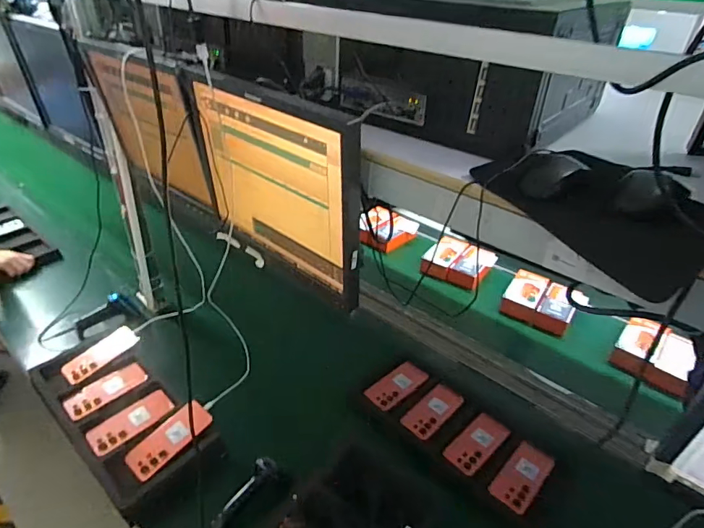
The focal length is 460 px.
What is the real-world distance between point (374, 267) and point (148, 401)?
2.851 feet

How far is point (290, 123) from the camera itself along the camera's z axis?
0.642 meters

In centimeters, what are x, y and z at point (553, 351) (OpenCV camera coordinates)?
(62.1, 27.1, 140.6)

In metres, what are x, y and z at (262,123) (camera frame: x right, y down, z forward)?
(-0.134, -0.211, 0.683)

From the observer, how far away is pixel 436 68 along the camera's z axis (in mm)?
627

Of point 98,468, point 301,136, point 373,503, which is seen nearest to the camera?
point 301,136

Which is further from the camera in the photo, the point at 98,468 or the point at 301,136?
the point at 98,468

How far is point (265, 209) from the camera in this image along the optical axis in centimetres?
80.9

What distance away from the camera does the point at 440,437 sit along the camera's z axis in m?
1.033

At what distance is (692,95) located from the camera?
0.665 metres

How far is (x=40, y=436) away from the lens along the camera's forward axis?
1690 millimetres

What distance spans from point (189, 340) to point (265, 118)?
766mm

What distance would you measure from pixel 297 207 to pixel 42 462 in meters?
1.581

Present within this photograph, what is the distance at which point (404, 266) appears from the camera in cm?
166.0

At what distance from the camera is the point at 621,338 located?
1.273 m

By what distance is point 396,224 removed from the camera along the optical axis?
69.25 inches

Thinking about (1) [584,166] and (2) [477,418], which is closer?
(1) [584,166]

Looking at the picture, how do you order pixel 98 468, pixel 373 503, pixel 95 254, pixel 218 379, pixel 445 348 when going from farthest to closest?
pixel 95 254 → pixel 445 348 → pixel 218 379 → pixel 98 468 → pixel 373 503

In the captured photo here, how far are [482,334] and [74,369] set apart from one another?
47.36 inches

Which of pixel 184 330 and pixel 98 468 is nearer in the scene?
pixel 98 468

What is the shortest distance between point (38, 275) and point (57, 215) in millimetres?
491

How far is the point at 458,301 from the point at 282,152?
0.995m

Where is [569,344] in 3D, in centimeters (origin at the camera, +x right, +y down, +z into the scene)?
(68.3, 25.4, 143.5)
